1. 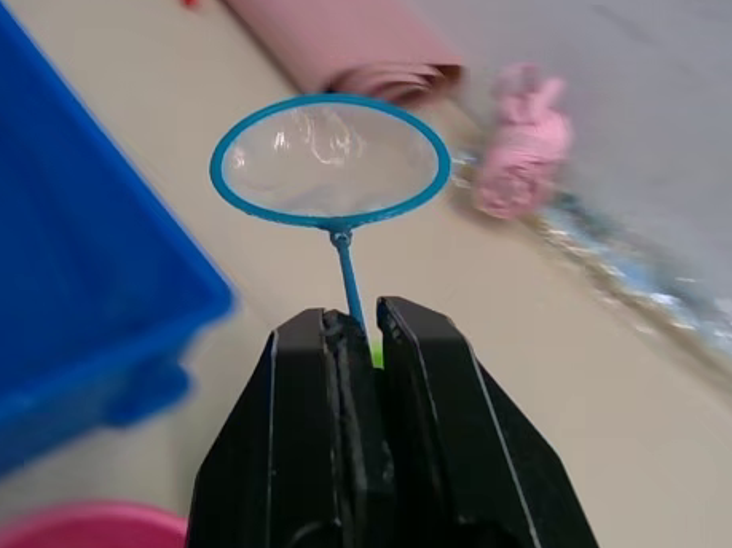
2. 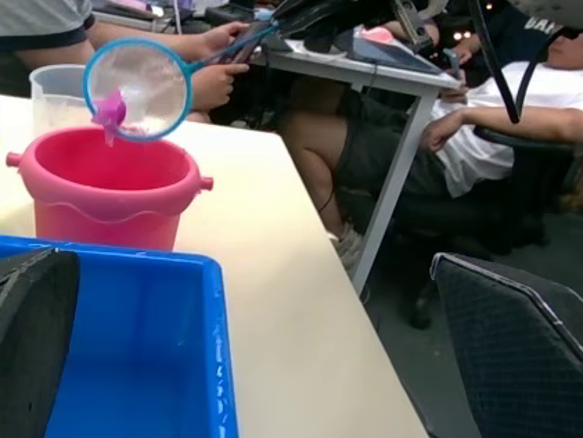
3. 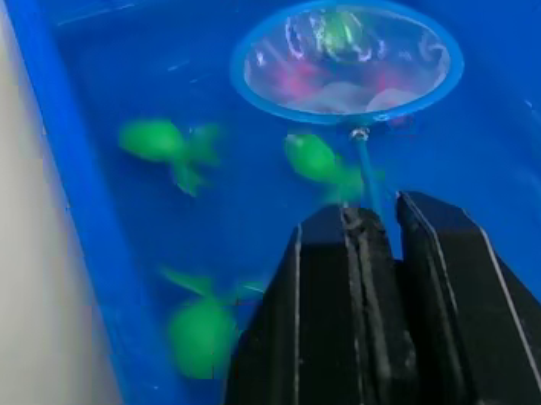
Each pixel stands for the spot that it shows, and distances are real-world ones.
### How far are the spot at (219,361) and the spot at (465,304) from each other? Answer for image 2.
0.159m

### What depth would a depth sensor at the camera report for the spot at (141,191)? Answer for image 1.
0.277m

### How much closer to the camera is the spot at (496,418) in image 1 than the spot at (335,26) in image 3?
0.158m

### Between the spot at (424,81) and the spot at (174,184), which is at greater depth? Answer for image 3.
the spot at (174,184)

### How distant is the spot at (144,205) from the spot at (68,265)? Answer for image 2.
0.249m

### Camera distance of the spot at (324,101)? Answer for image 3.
0.209m

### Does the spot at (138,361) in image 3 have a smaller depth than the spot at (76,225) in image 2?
yep

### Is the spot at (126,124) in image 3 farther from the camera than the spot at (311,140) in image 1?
yep

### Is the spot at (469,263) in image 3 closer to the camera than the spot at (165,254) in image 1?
yep

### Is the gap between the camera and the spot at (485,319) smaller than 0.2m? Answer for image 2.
yep

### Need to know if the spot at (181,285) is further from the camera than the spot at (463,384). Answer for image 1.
yep

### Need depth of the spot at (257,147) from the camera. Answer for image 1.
0.204m

